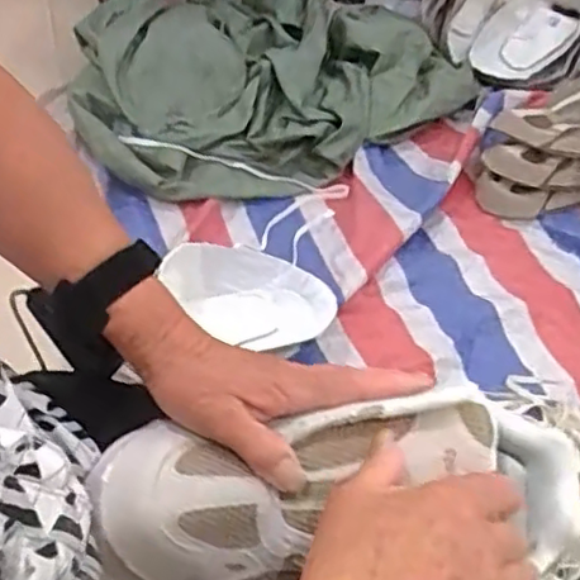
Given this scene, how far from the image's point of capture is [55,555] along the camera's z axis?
313 millimetres

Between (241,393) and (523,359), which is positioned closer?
(241,393)

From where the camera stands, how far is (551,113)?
1199mm

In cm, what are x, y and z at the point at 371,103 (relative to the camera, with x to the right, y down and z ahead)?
(12.9, -29.6, 124.7)

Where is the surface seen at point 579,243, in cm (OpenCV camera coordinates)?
(41.5, -6.6, 114.8)

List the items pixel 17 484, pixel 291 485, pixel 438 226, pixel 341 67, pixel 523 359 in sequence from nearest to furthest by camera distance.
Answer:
pixel 17 484
pixel 291 485
pixel 523 359
pixel 438 226
pixel 341 67

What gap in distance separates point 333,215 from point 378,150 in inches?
7.17

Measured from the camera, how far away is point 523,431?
45.9 cm

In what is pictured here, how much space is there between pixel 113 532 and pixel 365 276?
68.4cm

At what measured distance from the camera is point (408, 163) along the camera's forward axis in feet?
4.13

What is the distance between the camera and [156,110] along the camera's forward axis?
3.907 feet

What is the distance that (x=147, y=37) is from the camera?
1244mm

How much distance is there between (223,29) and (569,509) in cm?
105.1

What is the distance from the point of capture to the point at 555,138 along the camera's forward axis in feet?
3.89

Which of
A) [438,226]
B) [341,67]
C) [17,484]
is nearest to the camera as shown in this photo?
[17,484]

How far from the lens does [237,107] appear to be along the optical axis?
1.22m

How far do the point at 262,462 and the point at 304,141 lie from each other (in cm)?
84.6

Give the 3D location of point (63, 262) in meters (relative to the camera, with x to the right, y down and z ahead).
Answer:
(-0.124, -0.015, 0.421)

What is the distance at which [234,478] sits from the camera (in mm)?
419

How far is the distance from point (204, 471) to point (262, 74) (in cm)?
92.8

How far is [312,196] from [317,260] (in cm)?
13.2

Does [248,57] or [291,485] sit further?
[248,57]
